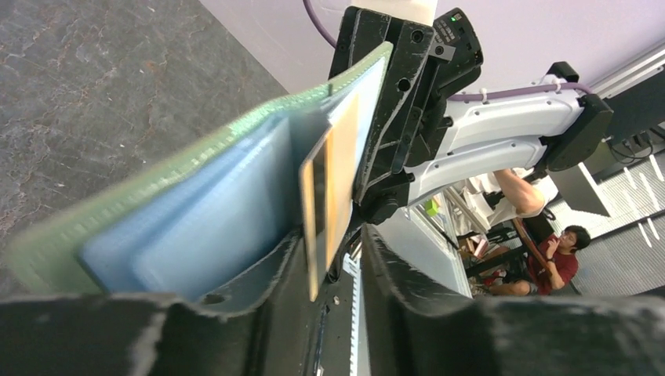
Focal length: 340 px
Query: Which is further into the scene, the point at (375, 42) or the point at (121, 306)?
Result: point at (375, 42)
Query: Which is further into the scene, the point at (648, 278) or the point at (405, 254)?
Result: point at (648, 278)
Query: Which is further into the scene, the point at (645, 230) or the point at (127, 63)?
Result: point at (645, 230)
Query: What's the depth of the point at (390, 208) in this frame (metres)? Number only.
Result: 0.460
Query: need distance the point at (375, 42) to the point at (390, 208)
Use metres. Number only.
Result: 0.278
